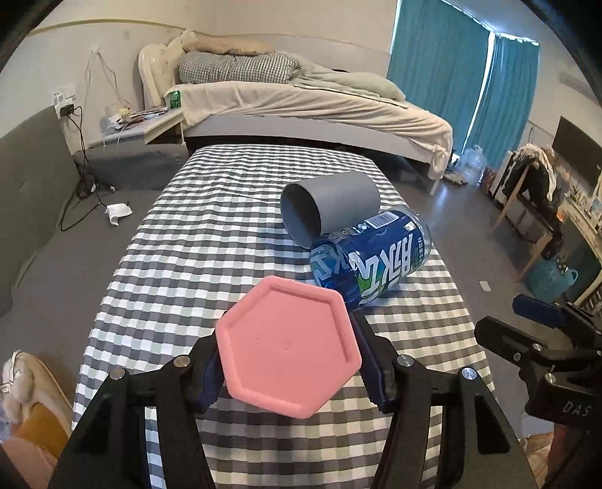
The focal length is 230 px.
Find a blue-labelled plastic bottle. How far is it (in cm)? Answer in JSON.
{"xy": [360, 260], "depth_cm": 15.7}
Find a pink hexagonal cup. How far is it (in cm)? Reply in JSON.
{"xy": [287, 345], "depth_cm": 8.3}
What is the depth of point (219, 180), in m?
0.34
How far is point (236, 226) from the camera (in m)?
0.27
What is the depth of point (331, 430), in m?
0.13
